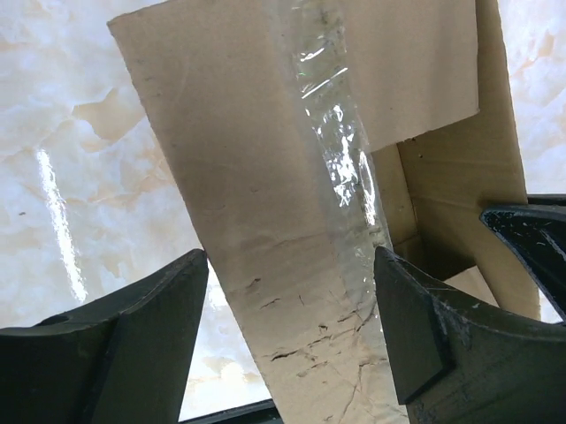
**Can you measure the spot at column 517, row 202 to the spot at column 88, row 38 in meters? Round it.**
0.27 m

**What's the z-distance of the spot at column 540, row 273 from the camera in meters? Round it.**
0.19 m

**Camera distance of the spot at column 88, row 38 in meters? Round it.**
0.21 m

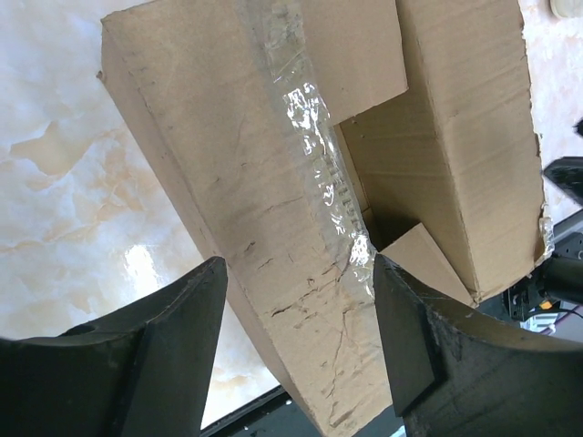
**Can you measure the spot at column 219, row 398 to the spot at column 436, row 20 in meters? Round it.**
0.33 m

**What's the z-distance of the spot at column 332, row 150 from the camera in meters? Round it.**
0.20 m

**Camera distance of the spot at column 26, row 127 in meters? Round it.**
0.21 m

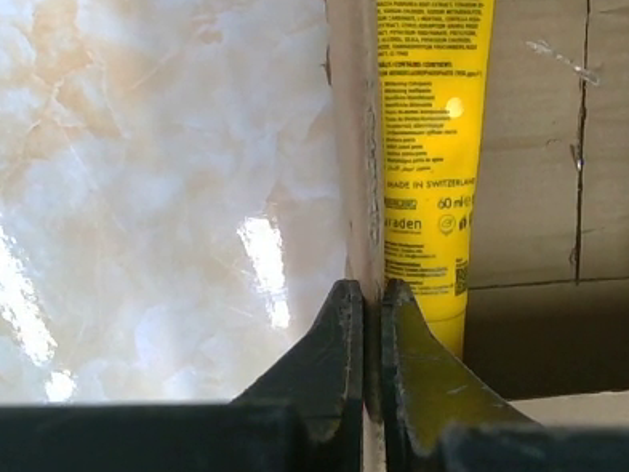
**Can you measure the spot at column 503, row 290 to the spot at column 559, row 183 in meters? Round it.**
0.05 m

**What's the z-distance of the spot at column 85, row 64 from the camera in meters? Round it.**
0.20 m

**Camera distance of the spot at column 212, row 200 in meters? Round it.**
0.22 m

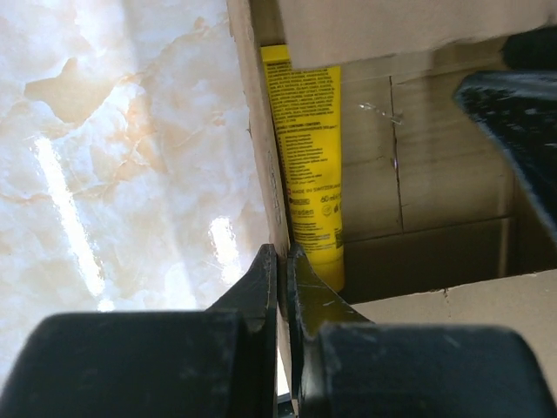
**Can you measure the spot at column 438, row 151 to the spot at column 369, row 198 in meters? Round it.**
0.05 m

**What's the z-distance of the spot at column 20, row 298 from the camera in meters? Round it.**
0.20 m

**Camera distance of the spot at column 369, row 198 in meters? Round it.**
0.22 m

